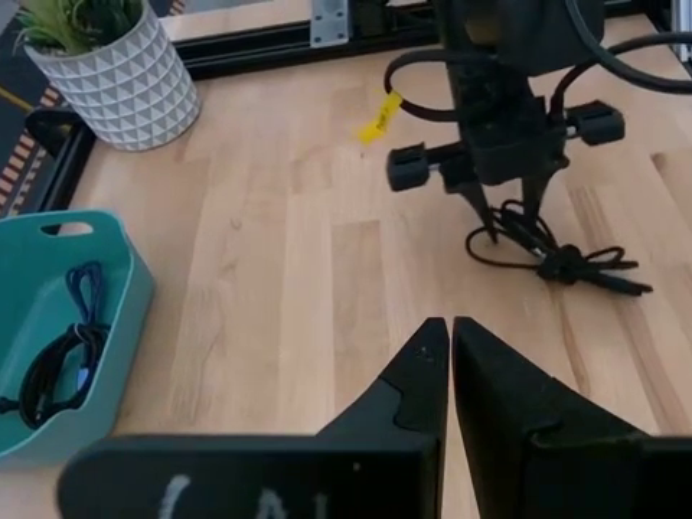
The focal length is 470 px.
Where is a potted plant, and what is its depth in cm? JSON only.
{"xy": [101, 49], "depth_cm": 45.6}
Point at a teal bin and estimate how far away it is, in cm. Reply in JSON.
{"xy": [7, 309], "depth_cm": 41.3}
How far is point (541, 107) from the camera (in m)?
0.303
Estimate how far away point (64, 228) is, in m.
0.425
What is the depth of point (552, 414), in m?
0.062
